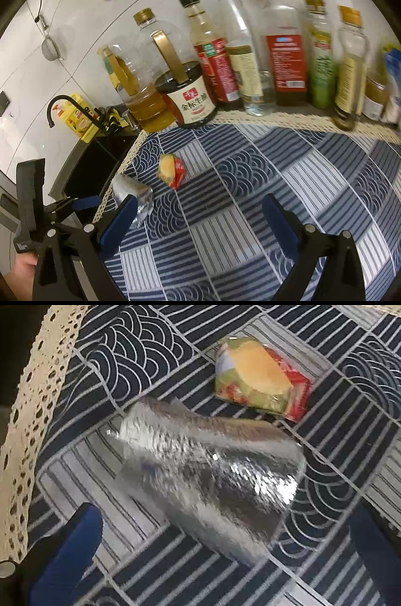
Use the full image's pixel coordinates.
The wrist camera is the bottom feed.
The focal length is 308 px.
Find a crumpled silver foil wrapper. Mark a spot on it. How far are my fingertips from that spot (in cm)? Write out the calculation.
Where the fingertips would meet: at (227, 501), depth ≈ 13.1 cm
Crumpled silver foil wrapper: at (211, 477), depth ≈ 12.9 cm
Forward = object depth − fingertip depth = 12.9 − 13.1 = -0.2 cm
Right of the fingertips ≈ -0.7 cm
Down from the fingertips ≈ -1.1 cm
Distance = √(forward² + right² + down²) = √((-0.2)² + (-0.7)² + (-1.1)²) = 1.3 cm
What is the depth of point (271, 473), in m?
0.130
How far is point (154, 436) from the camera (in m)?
0.133
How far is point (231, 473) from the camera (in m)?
0.129
